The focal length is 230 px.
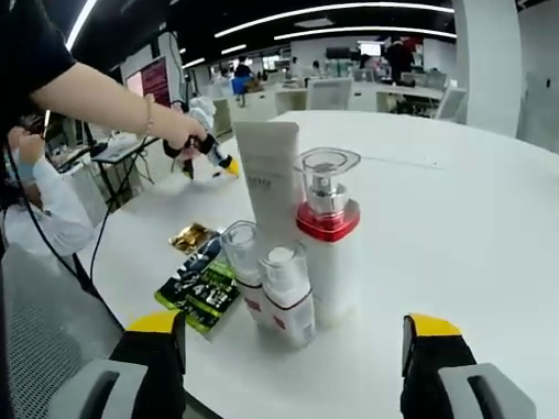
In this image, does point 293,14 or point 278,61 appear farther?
point 278,61

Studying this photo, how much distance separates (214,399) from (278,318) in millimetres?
111

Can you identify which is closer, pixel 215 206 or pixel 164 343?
pixel 164 343

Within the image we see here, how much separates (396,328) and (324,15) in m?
5.88

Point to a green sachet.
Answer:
[194, 291]

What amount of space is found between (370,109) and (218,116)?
103.12 inches

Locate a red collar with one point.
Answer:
(326,236)

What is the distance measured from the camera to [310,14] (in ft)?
12.37

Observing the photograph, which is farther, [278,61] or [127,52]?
[278,61]

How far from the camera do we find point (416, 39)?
369.2 cm

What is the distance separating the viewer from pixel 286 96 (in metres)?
2.59

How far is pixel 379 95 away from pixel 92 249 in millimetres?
2606

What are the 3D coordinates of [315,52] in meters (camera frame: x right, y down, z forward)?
(0.826, -3.797, 4.615)

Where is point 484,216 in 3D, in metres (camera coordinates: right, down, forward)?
(0.362, 0.012, 0.291)

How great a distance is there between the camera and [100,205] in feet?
4.59

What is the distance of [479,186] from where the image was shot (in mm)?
368

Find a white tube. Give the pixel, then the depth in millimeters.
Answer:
(270, 182), 168 millimeters

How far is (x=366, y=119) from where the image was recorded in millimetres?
889

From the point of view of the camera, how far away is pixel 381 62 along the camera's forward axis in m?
3.66

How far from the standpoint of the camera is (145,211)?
0.48 meters

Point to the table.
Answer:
[494, 231]
